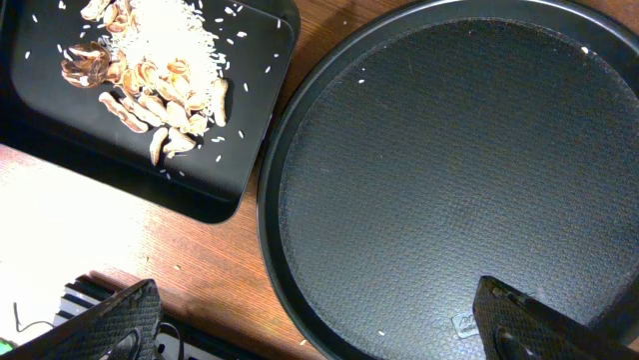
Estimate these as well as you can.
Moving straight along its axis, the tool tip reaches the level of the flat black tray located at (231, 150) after 0.21 metres.
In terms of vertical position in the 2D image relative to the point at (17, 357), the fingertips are further up.
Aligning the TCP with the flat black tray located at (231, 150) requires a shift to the left.
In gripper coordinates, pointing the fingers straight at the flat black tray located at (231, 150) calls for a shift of 0.08 metres left and 0.03 metres down.
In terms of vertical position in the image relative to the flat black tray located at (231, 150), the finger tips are further down.
